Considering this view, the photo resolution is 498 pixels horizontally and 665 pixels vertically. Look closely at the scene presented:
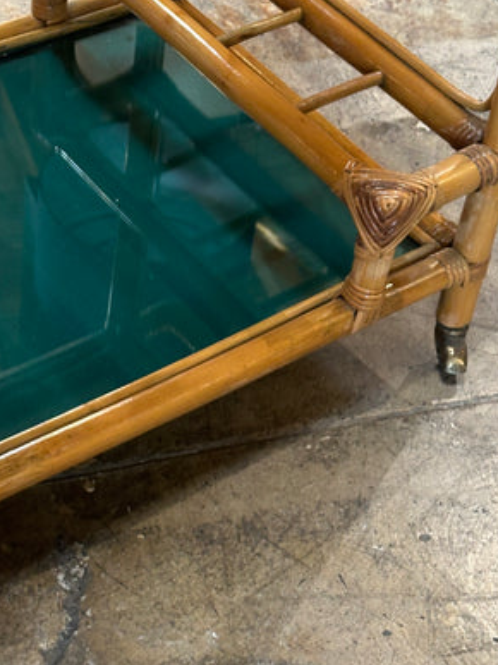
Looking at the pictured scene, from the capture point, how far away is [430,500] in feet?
5.05

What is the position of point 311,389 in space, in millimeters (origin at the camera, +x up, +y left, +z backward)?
(-69, -76, -1639)

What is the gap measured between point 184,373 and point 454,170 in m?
0.36

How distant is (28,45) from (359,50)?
46 centimetres

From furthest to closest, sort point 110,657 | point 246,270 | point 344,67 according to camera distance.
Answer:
point 344,67
point 246,270
point 110,657

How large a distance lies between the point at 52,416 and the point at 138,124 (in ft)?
1.70

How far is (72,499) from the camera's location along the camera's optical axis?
4.85 ft

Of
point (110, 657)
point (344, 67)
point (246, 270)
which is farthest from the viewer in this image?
point (344, 67)

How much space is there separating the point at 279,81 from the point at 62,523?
0.63 m

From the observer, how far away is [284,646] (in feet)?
4.52

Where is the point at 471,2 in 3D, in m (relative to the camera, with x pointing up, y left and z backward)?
(0.56, -0.38, -2.28)

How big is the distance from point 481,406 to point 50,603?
0.59m

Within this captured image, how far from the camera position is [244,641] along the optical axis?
1376 mm

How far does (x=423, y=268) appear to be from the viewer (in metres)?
1.55

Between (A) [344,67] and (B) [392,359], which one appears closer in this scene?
(B) [392,359]

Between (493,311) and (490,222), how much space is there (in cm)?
27

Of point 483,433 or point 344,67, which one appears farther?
point 344,67

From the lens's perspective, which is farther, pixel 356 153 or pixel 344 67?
pixel 344 67

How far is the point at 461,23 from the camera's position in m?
2.24

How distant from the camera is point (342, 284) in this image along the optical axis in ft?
4.88

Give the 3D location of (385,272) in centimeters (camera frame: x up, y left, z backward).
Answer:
(6, -15, -144)

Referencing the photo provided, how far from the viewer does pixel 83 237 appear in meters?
1.60

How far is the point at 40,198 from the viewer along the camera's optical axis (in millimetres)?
1629
